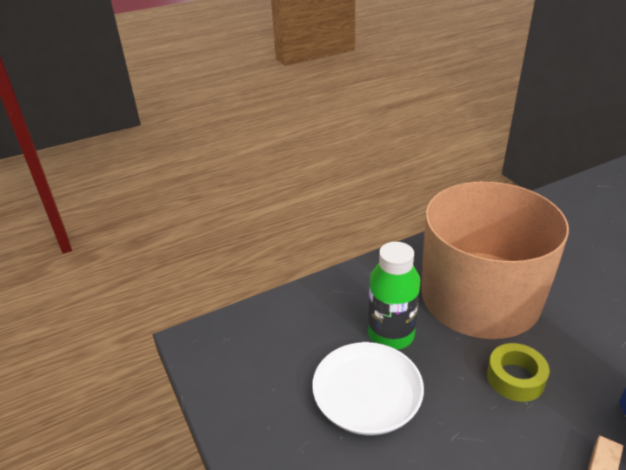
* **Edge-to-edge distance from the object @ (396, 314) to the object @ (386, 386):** 1 centimetre
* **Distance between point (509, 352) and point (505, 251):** 15 centimetres
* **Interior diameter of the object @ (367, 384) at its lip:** 9 centimetres
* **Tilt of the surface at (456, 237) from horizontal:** 87 deg
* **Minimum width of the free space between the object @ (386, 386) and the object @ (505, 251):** 7 centimetres
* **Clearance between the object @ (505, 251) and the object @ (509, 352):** 2 centimetres
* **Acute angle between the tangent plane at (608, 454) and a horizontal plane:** 0 deg
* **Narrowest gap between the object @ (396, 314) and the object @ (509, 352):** 7 centimetres
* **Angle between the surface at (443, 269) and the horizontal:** 89 deg
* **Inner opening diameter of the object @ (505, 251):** 13 centimetres
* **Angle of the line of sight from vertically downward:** 53 deg
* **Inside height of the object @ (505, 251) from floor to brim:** 9 centimetres
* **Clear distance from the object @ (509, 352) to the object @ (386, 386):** 6 centimetres
